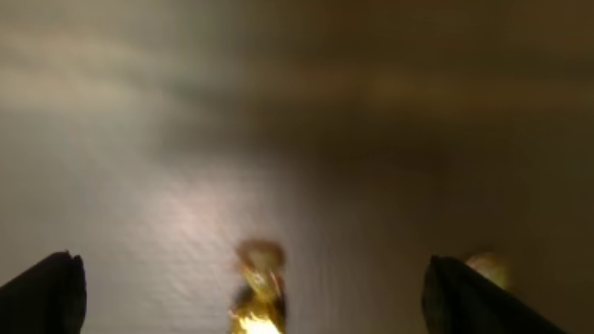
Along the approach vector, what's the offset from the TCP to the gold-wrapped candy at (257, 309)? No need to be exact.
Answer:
6 cm.
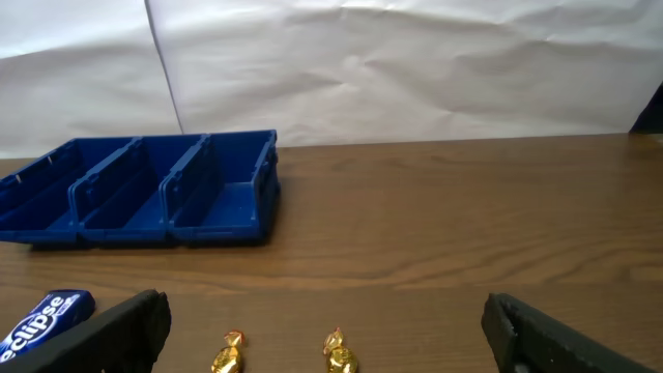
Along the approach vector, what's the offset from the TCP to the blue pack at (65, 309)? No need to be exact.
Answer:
12 cm.
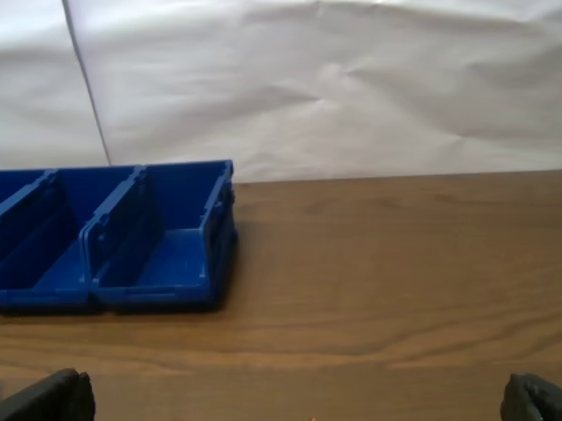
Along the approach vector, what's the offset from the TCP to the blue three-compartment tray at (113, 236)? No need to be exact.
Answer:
26 cm.
